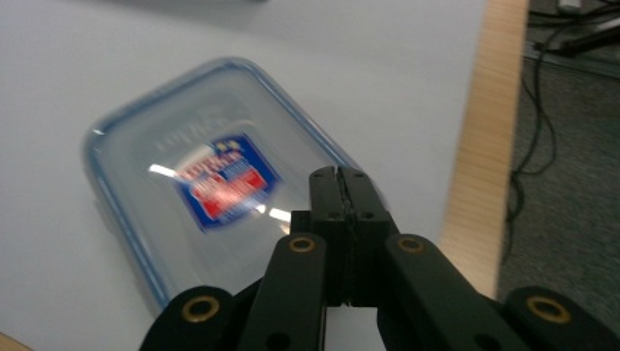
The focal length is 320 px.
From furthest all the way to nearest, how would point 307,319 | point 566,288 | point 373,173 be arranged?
point 566,288, point 373,173, point 307,319

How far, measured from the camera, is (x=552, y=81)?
1094mm

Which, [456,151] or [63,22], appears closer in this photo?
[456,151]

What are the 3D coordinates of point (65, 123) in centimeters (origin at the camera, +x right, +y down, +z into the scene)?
(-16.8, -3.5, 21.7)

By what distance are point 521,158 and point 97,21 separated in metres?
1.07

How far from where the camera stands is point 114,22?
26.5cm

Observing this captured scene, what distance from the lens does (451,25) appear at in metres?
0.25

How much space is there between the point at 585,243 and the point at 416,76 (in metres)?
0.93

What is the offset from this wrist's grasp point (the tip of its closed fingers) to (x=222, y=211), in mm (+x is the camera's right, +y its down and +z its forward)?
(-52, 11, 46)

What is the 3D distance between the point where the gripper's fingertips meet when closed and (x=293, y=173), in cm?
6.2

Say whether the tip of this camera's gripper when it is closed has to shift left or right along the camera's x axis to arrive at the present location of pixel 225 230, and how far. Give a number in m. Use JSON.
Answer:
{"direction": "left", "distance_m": 0.048}

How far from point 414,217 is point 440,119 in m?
0.07

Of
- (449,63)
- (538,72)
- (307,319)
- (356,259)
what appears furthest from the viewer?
(538,72)

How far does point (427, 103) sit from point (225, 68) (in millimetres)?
138

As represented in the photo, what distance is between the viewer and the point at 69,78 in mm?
236

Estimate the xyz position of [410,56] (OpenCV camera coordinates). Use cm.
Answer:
(7.5, -8.9, 23.8)

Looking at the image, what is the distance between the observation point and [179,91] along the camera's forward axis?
0.20m

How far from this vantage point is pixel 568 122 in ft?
3.33

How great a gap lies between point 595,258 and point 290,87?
3.285 ft

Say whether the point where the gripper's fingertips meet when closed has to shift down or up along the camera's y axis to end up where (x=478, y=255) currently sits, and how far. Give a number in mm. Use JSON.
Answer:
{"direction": "down", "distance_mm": 38}

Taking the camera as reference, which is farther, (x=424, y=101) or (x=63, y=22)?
(x=63, y=22)

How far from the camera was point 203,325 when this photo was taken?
0.05 metres

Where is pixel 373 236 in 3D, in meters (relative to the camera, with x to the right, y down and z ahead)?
(0.016, 0.015, 0.079)

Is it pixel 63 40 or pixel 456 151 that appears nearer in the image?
pixel 456 151

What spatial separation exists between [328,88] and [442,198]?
4.17 inches

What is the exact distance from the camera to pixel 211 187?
0.17m

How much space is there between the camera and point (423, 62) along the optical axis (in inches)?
9.22
